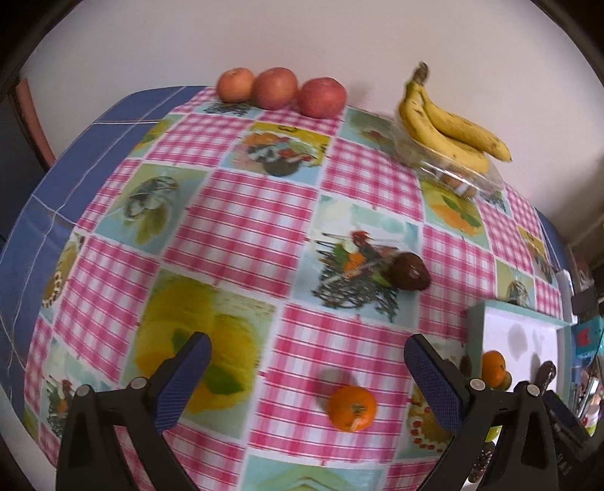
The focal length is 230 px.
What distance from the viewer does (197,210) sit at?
0.209 m

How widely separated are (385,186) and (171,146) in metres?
0.283

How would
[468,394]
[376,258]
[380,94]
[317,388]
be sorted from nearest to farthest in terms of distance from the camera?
[468,394]
[317,388]
[376,258]
[380,94]

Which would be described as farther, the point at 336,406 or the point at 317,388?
the point at 317,388

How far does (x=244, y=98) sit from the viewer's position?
11.86 inches

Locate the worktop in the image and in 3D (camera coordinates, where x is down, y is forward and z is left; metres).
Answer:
[245, 211], at (-0.053, 0.215, 0.058)

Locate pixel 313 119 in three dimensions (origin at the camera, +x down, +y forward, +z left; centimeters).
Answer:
(-22.8, 31.0, -1.1)

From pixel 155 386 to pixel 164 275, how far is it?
0.465 feet

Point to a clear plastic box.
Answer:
[457, 174]

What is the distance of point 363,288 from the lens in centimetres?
19.8

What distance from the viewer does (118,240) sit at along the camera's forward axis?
183 mm

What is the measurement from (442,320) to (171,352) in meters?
0.245

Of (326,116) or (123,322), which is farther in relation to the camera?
(326,116)

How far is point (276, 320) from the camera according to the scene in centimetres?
17.7

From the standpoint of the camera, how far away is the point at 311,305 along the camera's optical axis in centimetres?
18.6

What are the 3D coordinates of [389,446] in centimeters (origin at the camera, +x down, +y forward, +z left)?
(15.0, 14.0, -6.9)

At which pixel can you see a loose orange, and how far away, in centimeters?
[352,407], 13.0 centimeters

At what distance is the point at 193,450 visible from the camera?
120 mm

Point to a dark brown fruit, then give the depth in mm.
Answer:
[409,272], 182 mm

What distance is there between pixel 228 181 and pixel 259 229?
2.81 inches

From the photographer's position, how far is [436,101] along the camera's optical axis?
0.923 ft
